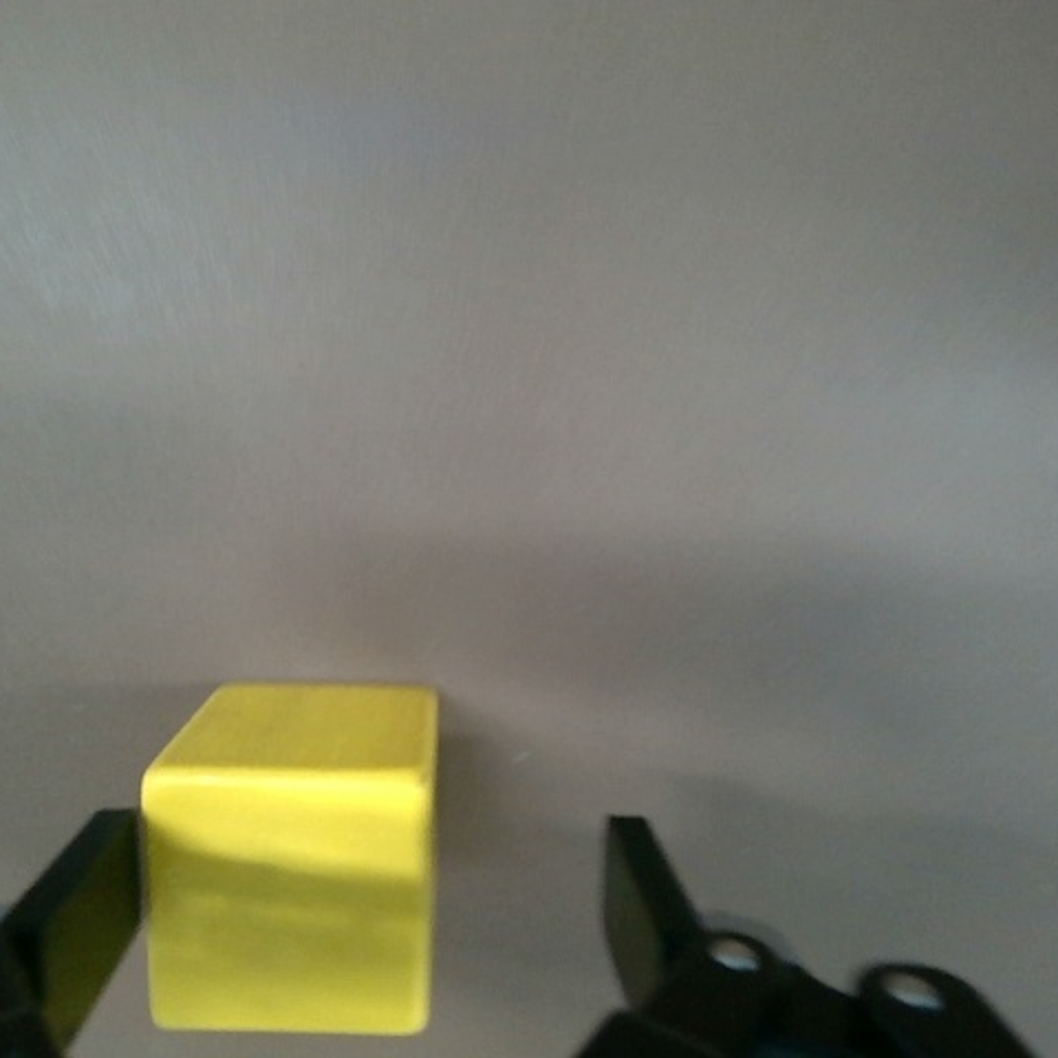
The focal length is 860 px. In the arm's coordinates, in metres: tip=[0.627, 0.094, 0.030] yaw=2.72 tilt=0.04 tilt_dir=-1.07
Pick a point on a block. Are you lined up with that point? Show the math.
Block: pixel (296, 882)
Spot straight below the gripper: (379, 842)
Error right in the image ≈ -0.012 m
Error up in the image ≈ 0.002 m
Image right, in the arm's axes = (cos(yaw), sin(yaw)) = (cos(2.72), sin(2.72)) = (-0.912, 0.409)
Image up, in the arm's axes = (-sin(yaw), cos(yaw)) = (-0.409, -0.912)
Move = error right * image right + error up * image up = -0.012 * (-0.912, 0.409) + 0.002 * (-0.409, -0.912) = (0.010, -0.007) m
New position = tip + move = (0.627, 0.094) + (0.010, -0.007) = (0.637, 0.087) m
Distance to move = sqrt(0.010^2 + (-0.007)^2) = 0.012 m
Lined up (within 0.02 m)? 0.012 < 0.02, so yes
